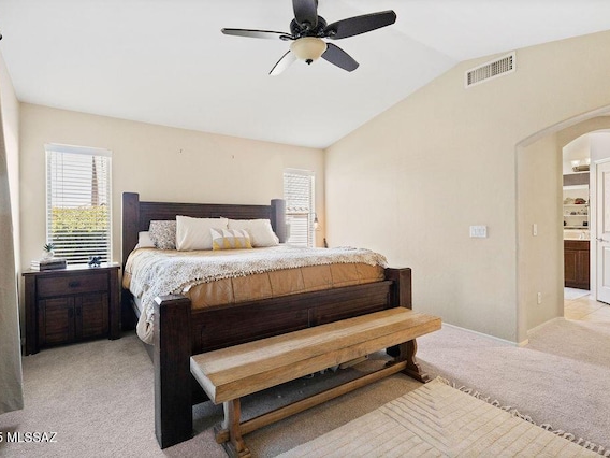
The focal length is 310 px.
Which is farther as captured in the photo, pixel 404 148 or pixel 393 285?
pixel 404 148

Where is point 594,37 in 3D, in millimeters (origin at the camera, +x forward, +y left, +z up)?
(2540, -2393, 1585)

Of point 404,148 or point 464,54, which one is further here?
point 404,148

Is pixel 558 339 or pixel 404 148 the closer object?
pixel 558 339

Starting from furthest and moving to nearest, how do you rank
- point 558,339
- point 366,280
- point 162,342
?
point 558,339
point 366,280
point 162,342

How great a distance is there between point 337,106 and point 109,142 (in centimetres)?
291

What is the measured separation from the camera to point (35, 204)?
336 centimetres

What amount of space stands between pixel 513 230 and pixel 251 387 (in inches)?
115

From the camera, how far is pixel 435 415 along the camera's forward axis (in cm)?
190

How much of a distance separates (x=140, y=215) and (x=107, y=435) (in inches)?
105

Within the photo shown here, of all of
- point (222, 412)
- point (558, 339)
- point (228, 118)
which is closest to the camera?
point (222, 412)

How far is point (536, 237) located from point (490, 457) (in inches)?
114

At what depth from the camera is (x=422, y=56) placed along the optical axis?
130 inches

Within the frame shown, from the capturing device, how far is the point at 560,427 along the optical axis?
5.94 ft

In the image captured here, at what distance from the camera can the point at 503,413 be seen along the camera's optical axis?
75.9 inches

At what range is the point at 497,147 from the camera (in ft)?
10.4

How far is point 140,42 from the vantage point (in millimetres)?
2604

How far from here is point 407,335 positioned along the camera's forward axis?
7.11ft

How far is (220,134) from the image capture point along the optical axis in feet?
14.8

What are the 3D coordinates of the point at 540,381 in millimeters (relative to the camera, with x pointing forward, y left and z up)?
(2343, -1798, -1159)

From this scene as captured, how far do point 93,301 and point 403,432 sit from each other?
10.2 feet

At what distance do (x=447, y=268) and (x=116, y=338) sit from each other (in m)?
3.78

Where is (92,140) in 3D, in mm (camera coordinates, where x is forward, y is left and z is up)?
(3620, 2497, 1043)
